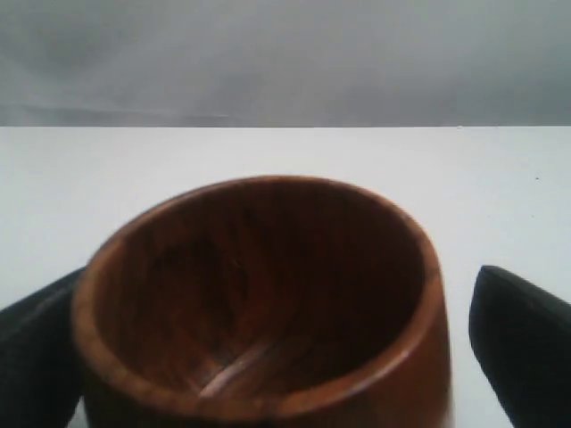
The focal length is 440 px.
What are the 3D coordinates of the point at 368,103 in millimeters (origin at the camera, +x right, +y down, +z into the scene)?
(85, -95, 450)

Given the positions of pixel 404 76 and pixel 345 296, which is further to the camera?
pixel 404 76

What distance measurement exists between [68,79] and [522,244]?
20.74 inches

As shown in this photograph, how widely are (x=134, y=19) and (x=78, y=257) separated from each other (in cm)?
34.8

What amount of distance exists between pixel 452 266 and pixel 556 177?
11.5 cm

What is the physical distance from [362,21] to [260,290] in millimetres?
362

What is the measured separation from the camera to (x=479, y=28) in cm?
39.5

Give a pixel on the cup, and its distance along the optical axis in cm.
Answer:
[258,294], 12.1 cm

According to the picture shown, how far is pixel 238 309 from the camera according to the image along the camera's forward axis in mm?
120

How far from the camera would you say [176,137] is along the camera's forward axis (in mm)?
364

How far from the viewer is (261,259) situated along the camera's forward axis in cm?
11.8

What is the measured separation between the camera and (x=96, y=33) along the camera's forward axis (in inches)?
19.69

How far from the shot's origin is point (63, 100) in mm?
557

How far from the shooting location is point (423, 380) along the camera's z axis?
0.221 ft

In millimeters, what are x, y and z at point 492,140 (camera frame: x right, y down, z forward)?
(149, -40, 318)

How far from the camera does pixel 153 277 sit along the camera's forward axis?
99mm

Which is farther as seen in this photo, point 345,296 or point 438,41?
point 438,41

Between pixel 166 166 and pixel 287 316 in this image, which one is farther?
pixel 166 166
